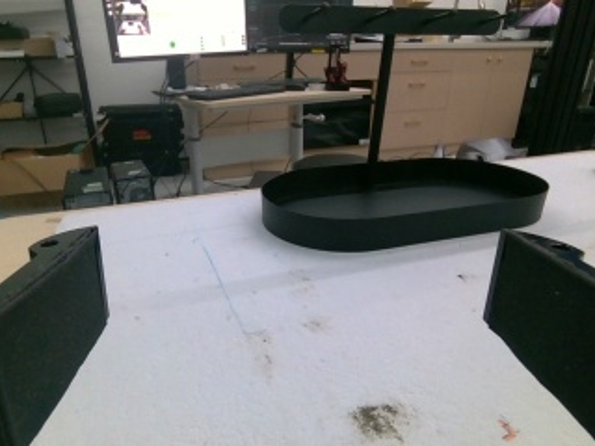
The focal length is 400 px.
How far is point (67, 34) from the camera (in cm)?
284.5
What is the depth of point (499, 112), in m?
3.039
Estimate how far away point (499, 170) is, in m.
0.455
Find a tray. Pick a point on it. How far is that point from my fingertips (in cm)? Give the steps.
Where the fingertips would meet: pixel (291, 245), depth ≈ 11.2 cm
Tray: pixel (378, 205), depth ≈ 43.0 cm
Ahead = object depth - fingertip depth = 43.0 - 11.2 = 31.8 cm
Right of the fingertips ≈ 12.3 cm
Down from the fingertips ≈ -2.4 cm
Distance = sqrt(ahead^2 + right^2 + down^2) = sqrt(31.8^2 + 12.3^2 + (-2.4)^2) = 34.2 cm
